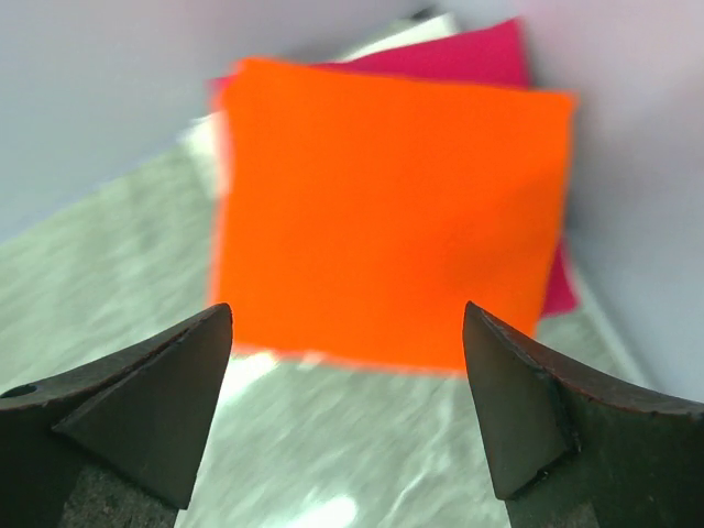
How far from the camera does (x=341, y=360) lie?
29.3 cm

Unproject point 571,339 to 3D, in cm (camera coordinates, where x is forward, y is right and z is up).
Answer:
(38.7, 19.0, -7.0)

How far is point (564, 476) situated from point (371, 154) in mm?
253

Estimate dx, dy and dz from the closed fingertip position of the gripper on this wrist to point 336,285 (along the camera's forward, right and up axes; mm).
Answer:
(147, -12, 2)

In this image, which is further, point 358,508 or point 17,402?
point 358,508

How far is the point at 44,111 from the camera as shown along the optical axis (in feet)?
1.006

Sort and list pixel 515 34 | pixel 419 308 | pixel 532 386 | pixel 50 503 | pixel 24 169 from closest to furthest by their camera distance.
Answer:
pixel 50 503
pixel 532 386
pixel 419 308
pixel 515 34
pixel 24 169

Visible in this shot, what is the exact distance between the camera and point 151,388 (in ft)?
0.306

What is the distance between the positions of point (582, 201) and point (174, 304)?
38.6 centimetres

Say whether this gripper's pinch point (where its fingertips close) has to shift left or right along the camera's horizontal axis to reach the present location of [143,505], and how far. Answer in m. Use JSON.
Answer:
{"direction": "left", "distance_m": 0.041}

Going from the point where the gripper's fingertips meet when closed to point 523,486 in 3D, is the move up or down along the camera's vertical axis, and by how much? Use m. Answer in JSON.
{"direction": "down", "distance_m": 0.031}

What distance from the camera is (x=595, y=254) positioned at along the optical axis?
15.57 inches

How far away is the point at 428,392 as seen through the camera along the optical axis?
38.9 centimetres

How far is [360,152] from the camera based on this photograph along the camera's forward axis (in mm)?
300

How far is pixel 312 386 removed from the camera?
1.296ft

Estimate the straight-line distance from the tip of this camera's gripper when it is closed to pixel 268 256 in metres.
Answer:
0.162

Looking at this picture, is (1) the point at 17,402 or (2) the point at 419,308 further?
(2) the point at 419,308

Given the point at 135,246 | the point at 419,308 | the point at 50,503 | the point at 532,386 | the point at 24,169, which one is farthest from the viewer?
the point at 135,246

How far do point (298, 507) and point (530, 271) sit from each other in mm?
289

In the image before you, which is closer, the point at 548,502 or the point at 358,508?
the point at 548,502

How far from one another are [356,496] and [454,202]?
0.273 meters

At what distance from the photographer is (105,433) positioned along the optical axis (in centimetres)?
7.7

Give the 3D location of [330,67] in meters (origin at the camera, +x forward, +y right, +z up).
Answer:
(0.327, -0.023, 0.147)

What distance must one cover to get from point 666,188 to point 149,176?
0.434 metres

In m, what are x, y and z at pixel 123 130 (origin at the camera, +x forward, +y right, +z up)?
(0.367, -0.203, 0.113)

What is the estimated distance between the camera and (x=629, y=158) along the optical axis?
0.983ft

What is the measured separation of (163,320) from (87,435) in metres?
0.365
